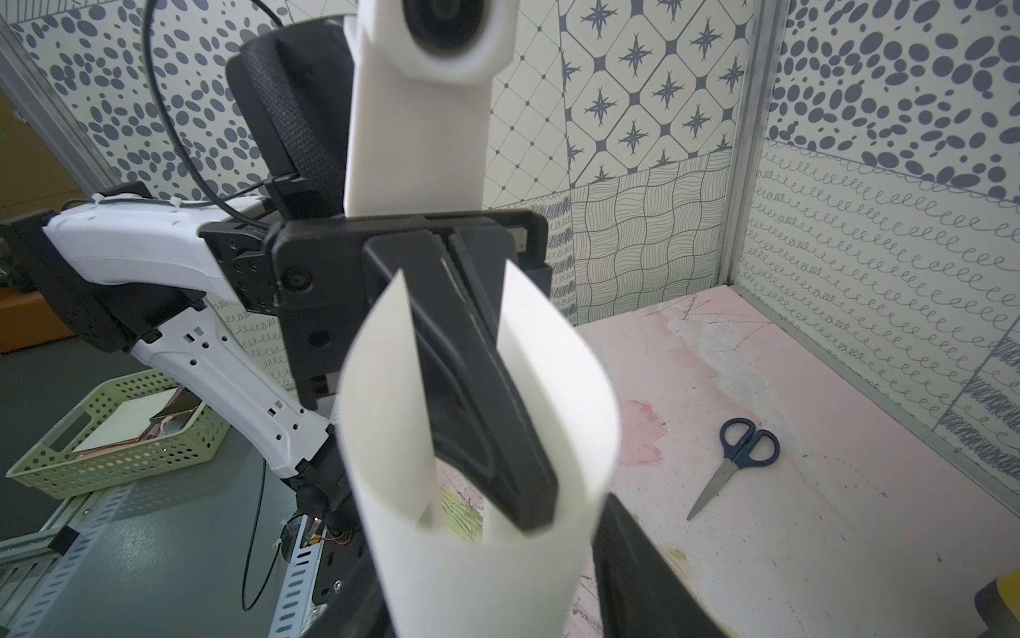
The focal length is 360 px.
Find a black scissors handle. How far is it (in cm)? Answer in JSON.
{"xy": [734, 450], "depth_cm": 47.9}
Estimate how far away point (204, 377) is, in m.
0.365
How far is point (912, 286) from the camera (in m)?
0.460
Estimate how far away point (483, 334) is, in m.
0.084
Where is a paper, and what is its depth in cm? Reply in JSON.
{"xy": [125, 424], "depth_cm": 69.0}
